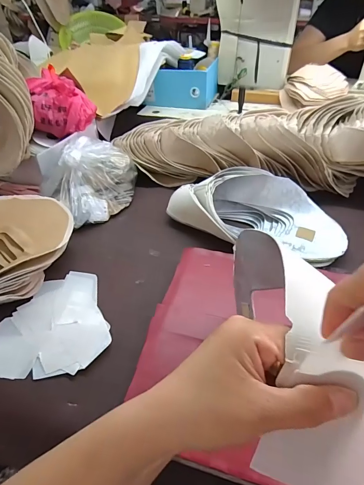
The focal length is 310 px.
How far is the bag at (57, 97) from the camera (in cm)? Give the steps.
Opposite edges: (30, 77), (78, 131)
True size ≈ 17.5 cm
Apparent size = √((78 - 30)² + (131 - 77)²) = 72 px
Depth = focal length · true size / apparent size = 310 · 17.5 / 72 = 75.3 cm
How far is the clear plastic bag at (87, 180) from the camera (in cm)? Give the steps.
Opposite edges: (41, 182), (136, 182)
True size ≈ 19.8 cm
Apparent size = 136 - 41 = 95 px
Depth = focal length · true size / apparent size = 310 · 19.8 / 95 = 64.6 cm
